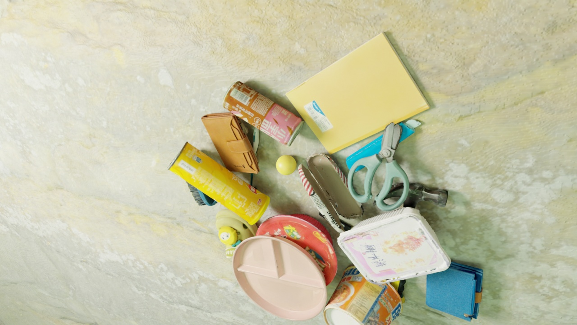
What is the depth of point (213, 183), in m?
0.825
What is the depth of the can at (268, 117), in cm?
76.1
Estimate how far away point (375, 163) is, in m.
0.724
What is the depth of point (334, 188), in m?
0.758
